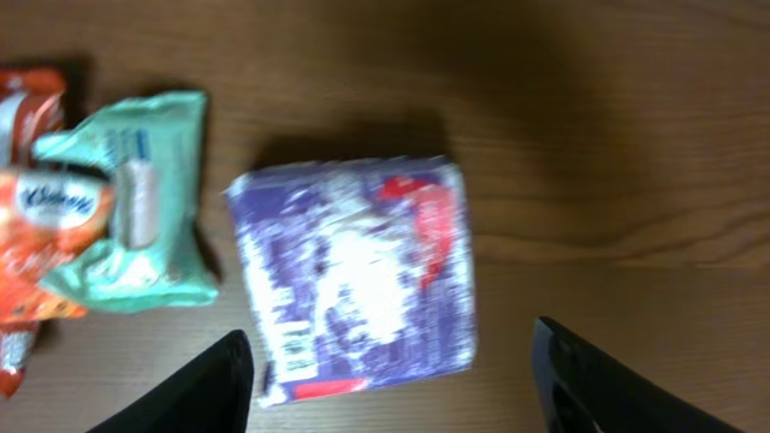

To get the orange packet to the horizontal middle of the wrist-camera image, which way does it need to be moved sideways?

Right

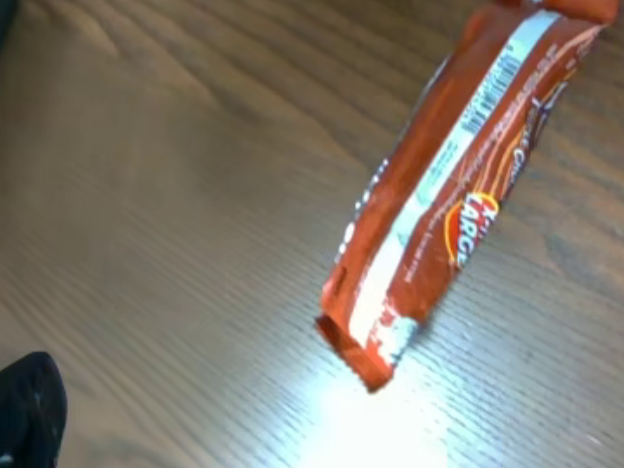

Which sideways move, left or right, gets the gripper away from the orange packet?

Left

